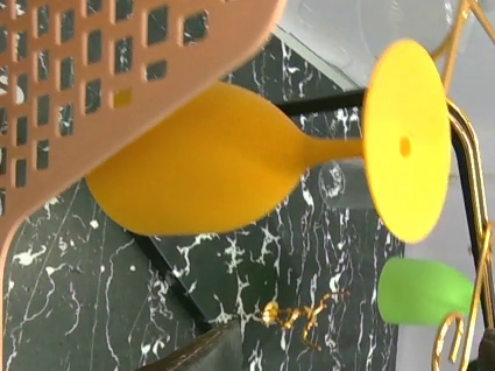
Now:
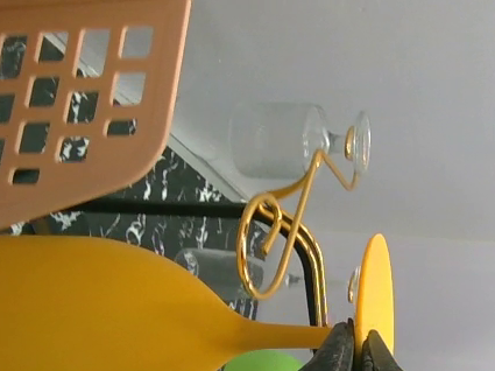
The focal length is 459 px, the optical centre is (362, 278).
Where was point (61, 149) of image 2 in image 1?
[183, 32]
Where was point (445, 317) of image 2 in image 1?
out of view
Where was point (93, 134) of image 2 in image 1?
[211, 3]
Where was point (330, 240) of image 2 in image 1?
[478, 140]
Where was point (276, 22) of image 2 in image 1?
out of view
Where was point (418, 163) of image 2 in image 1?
out of view
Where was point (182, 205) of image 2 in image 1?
[319, 103]
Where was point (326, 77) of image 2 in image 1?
out of view
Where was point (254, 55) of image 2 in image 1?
out of view
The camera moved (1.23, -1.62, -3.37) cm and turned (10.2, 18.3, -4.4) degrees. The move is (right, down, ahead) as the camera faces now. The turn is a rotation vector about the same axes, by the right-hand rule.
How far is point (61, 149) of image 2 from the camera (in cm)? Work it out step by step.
Same point in image 1: (183, 32)
Lens distortion: too large to triangulate
Depth ≈ 19.1 cm
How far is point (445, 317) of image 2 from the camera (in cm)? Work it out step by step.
Same point in image 1: out of view, so can't triangulate
Depth ≈ 89.4 cm
